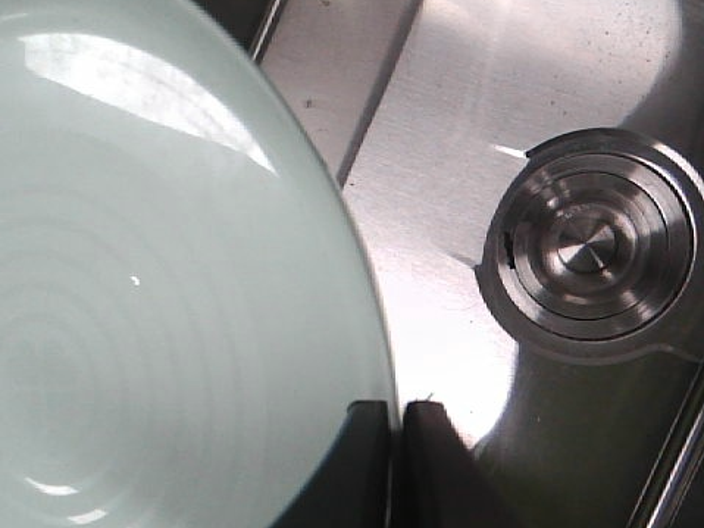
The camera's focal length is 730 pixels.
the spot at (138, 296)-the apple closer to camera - Not in view
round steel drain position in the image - (590, 247)
